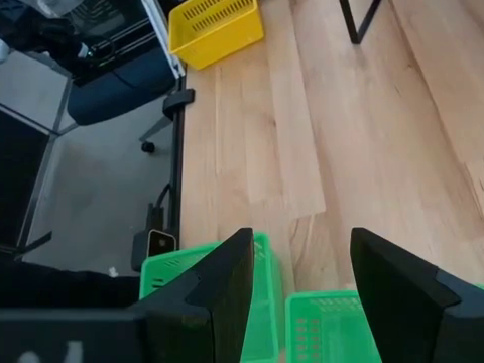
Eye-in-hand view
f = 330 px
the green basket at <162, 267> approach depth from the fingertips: 8 inches
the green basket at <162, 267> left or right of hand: Left
